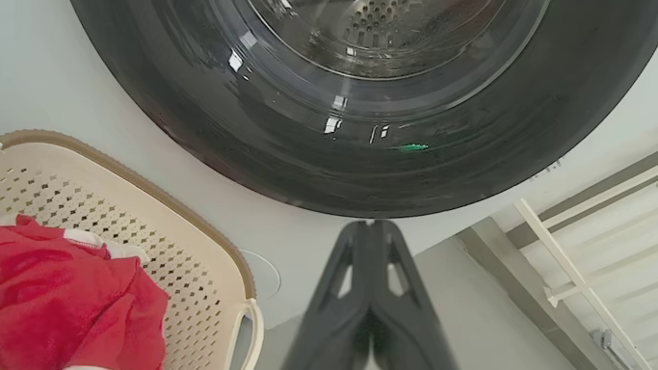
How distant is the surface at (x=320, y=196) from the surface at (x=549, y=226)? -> 1623 mm
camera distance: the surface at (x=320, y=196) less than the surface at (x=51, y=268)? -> no
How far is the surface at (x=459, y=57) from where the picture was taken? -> 433 mm
